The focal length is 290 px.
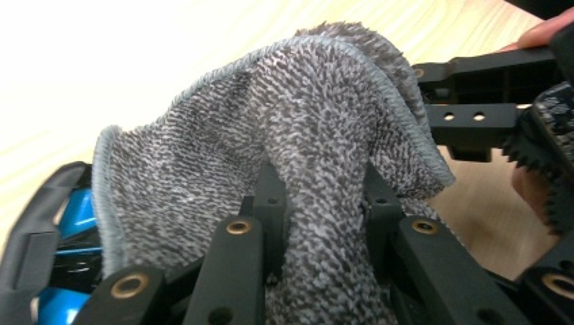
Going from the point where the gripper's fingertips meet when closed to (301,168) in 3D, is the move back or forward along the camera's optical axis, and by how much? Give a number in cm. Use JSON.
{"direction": "back", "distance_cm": 3.7}

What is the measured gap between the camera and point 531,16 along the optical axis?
28.1cm

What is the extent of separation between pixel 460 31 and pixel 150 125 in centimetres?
26.5

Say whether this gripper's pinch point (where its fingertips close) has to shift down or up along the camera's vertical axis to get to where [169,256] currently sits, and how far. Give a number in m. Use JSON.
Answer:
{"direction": "down", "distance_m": 0.020}

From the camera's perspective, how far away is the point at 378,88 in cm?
8.3

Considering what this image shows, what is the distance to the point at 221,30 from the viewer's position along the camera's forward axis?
20.9 cm

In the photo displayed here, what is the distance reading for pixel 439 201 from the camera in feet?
0.539

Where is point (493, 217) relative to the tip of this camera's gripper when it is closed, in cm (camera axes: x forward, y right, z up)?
(5.1, 10.7, -2.3)

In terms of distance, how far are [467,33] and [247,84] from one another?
0.246m

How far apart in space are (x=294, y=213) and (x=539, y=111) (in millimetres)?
86

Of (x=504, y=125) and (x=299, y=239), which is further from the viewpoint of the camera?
(x=504, y=125)

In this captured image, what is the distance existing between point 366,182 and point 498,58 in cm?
7.8

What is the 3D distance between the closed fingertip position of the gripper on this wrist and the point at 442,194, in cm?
9.6

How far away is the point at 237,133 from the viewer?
0.101 metres

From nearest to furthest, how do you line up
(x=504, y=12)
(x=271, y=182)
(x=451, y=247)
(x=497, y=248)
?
(x=451, y=247) → (x=271, y=182) → (x=497, y=248) → (x=504, y=12)

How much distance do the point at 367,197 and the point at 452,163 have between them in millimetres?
131

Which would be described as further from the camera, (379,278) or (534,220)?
(534,220)

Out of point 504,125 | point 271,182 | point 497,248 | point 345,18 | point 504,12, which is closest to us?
point 271,182

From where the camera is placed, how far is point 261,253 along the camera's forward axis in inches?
2.43

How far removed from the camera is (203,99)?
103mm

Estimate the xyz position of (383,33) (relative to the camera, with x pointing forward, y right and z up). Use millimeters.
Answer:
(234, 77, 104)

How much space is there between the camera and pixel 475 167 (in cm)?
18.0

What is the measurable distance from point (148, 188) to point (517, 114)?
13.1 cm

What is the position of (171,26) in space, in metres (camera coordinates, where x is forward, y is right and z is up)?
(0.203, -0.081, 0.095)

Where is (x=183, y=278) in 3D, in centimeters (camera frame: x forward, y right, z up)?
(6.6, -2.3, -2.6)

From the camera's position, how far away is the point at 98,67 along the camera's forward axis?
0.177 metres

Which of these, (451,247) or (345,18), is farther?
(345,18)
